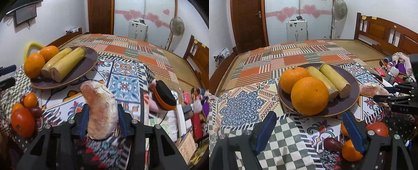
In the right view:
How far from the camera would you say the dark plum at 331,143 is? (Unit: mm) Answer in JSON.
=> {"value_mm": 133}
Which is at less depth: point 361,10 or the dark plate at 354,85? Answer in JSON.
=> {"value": "dark plate at 354,85"}
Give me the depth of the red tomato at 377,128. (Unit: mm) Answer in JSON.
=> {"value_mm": 117}
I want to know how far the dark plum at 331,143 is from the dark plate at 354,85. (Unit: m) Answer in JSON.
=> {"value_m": 0.154}
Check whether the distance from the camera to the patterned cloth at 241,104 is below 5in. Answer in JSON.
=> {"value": false}
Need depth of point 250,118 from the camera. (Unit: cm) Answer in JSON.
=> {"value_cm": 17.9}
